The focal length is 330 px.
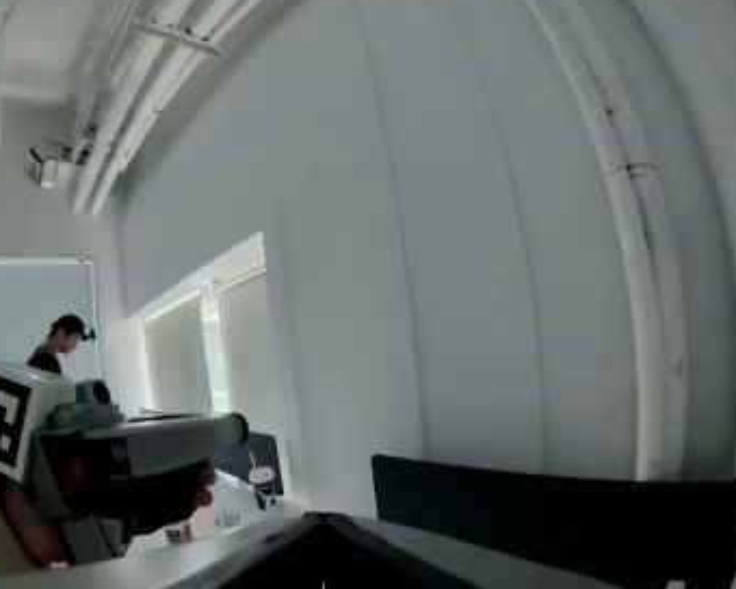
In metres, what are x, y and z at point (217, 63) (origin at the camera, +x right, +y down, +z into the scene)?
(-0.816, -1.378, 1.632)

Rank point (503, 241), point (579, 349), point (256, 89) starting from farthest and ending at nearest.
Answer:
point (256, 89) > point (503, 241) > point (579, 349)

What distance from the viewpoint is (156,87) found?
4.768ft

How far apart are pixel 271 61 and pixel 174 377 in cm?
209.7

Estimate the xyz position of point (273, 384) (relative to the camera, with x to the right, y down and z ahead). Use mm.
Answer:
(-430, 408, 1410)

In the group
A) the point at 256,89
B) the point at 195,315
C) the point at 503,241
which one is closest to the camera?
the point at 503,241

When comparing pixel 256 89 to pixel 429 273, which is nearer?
pixel 429 273

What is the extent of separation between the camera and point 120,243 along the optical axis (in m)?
2.565

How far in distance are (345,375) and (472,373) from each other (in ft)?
1.325

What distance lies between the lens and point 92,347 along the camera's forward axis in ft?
7.162

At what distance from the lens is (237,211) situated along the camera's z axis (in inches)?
55.07

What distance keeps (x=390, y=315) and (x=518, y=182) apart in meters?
0.465

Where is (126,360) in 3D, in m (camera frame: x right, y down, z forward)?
(-2.125, 0.524, 2.375)

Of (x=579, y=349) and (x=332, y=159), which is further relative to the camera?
(x=332, y=159)

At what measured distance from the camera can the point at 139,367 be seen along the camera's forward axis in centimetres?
243.4

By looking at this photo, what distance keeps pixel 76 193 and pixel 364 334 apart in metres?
2.762

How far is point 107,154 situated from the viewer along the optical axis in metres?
1.913

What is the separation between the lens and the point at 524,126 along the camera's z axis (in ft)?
2.402

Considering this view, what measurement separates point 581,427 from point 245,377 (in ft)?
4.758

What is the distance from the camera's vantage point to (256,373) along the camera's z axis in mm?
1502

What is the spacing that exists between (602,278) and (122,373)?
320.0 cm

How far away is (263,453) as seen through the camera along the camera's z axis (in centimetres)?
105.2
